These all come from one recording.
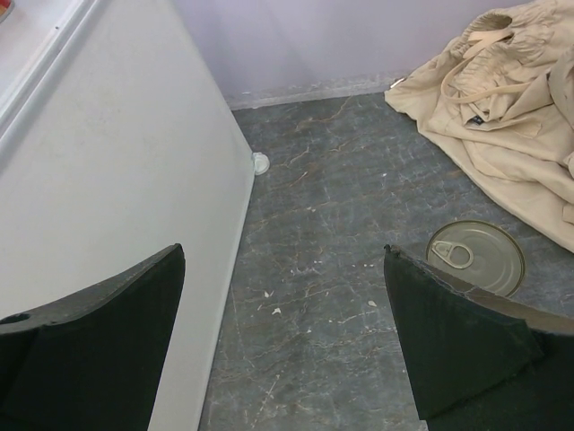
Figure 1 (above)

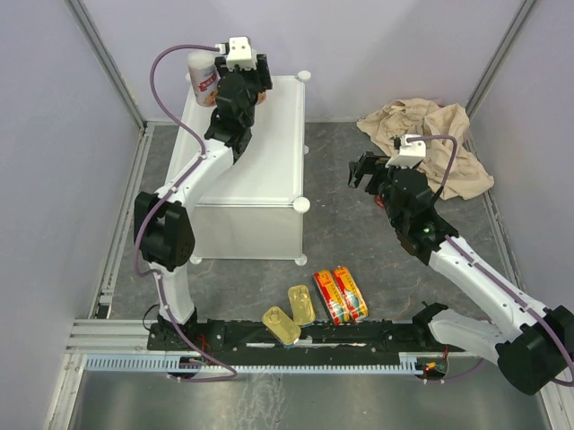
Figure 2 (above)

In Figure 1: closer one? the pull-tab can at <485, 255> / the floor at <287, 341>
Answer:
The pull-tab can
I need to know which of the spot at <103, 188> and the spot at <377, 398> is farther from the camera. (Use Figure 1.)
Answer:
The spot at <377, 398>
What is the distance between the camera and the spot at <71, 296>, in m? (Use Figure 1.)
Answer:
0.091 m
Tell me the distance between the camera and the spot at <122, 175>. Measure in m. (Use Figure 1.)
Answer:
0.266 m
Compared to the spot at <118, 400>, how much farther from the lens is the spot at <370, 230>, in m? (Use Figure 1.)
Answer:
0.347 m
